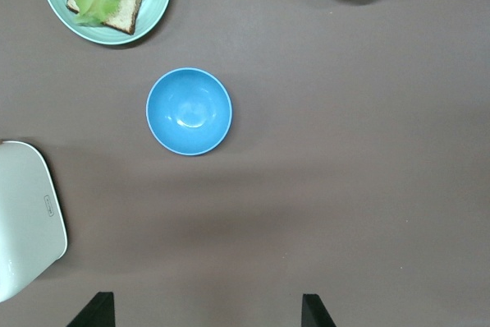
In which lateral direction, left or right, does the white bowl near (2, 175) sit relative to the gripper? not in this picture
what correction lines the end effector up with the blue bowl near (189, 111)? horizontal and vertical left 5.9 centimeters, then up 14.5 centimeters
